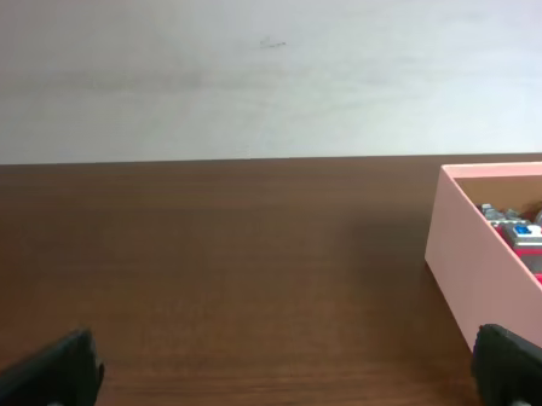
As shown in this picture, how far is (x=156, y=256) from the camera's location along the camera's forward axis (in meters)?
0.426

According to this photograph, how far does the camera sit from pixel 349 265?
39.2cm

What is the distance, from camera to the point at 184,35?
0.560 m

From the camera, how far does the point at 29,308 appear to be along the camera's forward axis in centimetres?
36.8

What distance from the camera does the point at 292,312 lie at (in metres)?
0.340

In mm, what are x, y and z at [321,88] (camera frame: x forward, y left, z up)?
(579, -75, 168)

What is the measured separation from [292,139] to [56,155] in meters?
0.390

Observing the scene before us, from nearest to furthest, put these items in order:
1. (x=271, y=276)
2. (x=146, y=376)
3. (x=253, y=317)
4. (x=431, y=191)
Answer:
(x=146, y=376) < (x=253, y=317) < (x=271, y=276) < (x=431, y=191)

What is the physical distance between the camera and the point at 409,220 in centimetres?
45.3

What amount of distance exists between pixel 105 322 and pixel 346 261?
230 mm

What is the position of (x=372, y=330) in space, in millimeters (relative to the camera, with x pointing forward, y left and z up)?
(317, -83, -105)

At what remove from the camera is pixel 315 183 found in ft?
1.812

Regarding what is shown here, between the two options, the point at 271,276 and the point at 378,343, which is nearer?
the point at 378,343

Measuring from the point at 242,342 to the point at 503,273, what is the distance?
198 millimetres

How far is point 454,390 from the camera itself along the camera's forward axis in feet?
0.866

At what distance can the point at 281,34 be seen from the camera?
0.548m

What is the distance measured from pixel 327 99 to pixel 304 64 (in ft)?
0.200

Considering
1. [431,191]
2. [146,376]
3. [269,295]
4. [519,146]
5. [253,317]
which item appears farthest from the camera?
[519,146]

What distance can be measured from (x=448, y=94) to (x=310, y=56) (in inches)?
8.32

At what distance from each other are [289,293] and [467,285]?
15.2cm

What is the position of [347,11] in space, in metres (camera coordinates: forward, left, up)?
(0.527, -0.104, 0.258)

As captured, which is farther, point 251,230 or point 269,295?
point 251,230

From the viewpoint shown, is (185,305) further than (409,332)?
Yes
